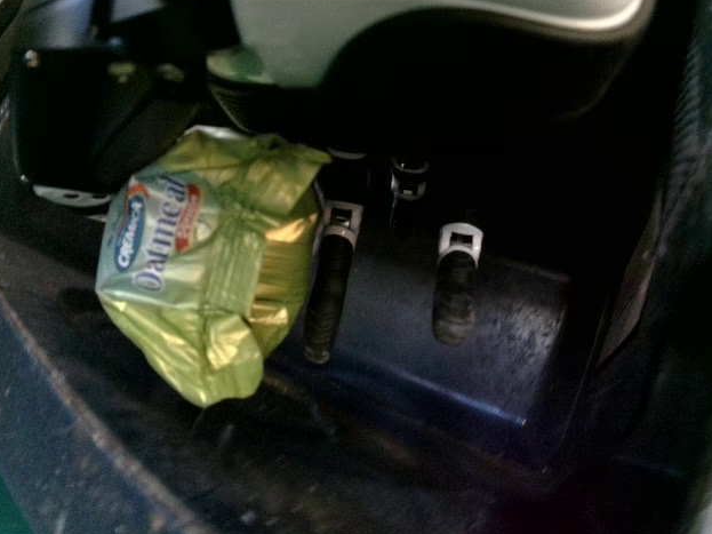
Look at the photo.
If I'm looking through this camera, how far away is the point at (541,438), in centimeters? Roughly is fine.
Approximately 26 cm.
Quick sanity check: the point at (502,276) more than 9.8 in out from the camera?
Yes
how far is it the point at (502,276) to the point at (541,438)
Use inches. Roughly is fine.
Looks like 5 in.
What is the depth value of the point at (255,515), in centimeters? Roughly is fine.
The depth is 7 cm.
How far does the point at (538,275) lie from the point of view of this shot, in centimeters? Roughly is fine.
32 cm or so.
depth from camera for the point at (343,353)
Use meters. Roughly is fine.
It's roughly 0.36 m from the lens.
